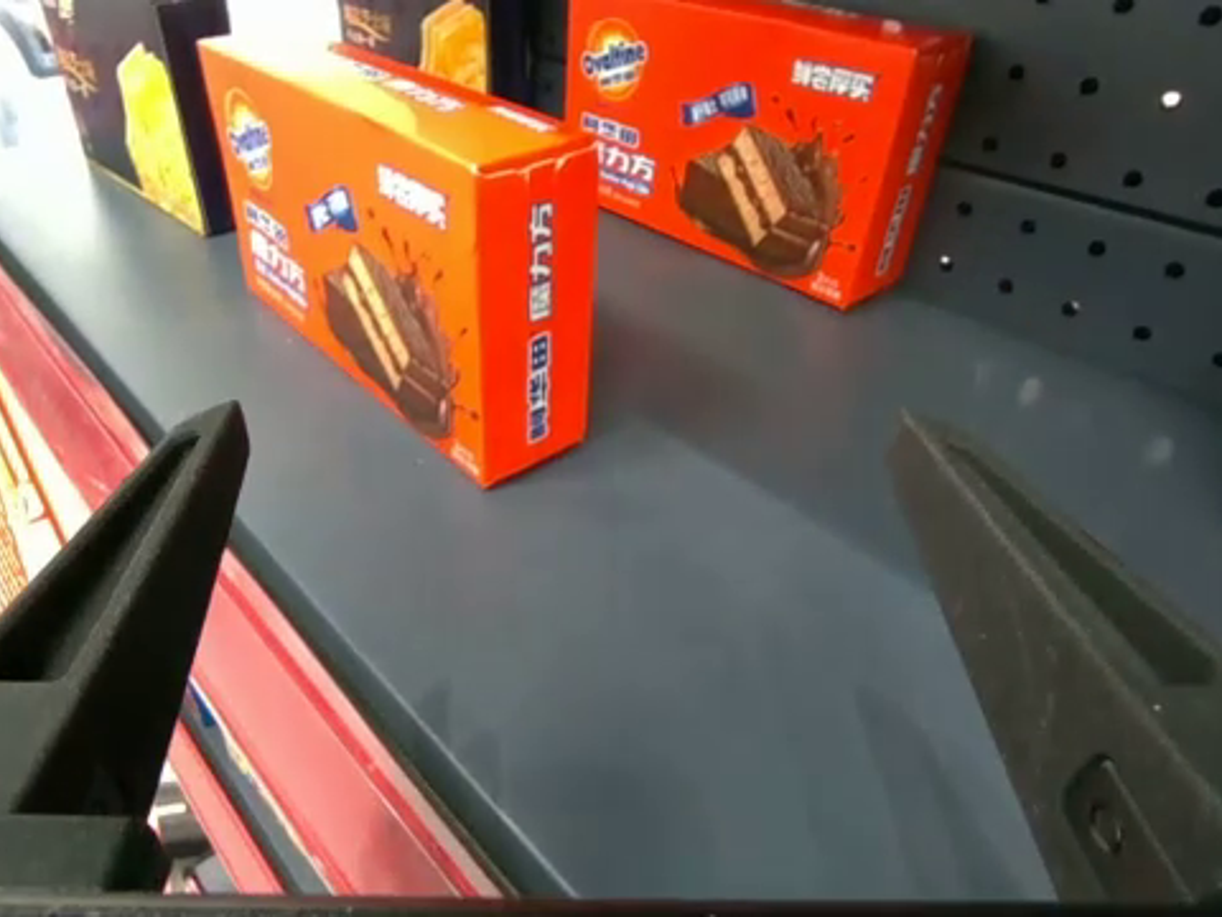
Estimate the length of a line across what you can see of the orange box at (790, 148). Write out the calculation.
Real size ~ 17.0 cm
Endpoints: (568, 104), (930, 177)
Size in the image = sqrt((930 - 568)**2 + (177 - 104)**2) = 369 px
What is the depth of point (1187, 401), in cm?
29.9
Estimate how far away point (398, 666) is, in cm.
20.1
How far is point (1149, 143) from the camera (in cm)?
28.5
